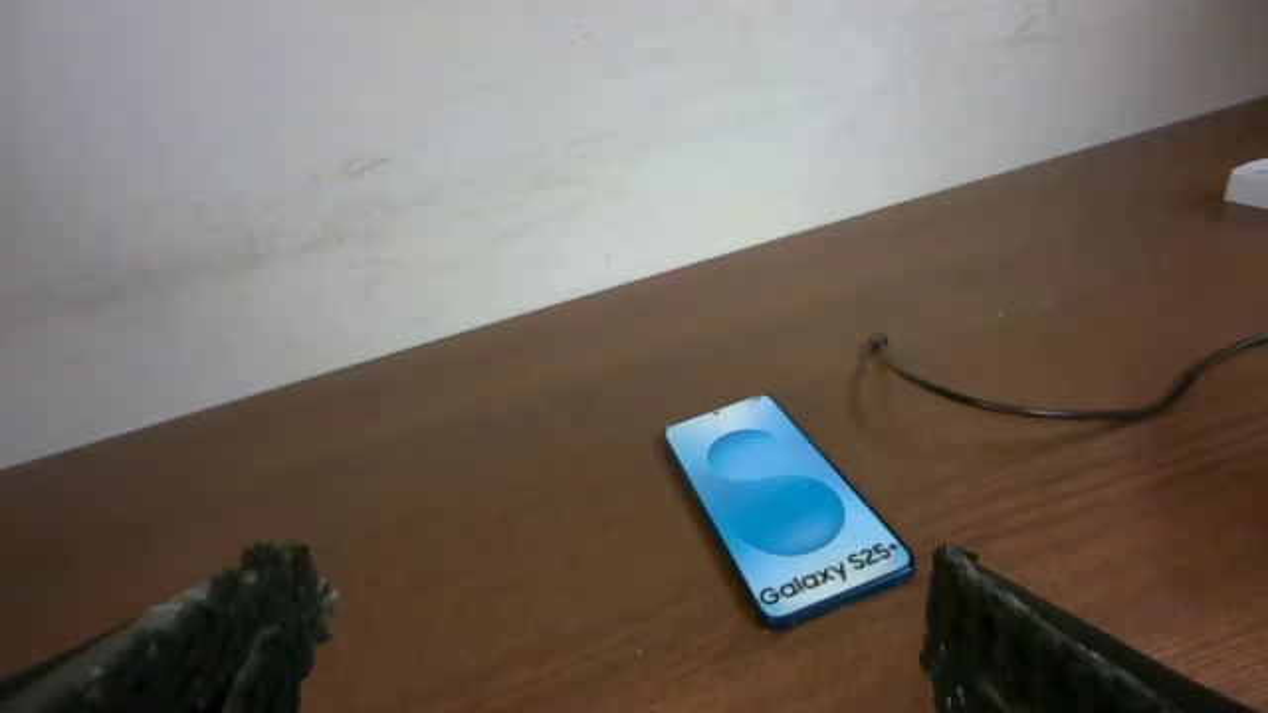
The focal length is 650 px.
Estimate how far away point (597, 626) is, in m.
0.30
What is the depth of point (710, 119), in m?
0.59
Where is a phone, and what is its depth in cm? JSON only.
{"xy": [817, 551], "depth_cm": 30.1}
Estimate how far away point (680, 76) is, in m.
0.57
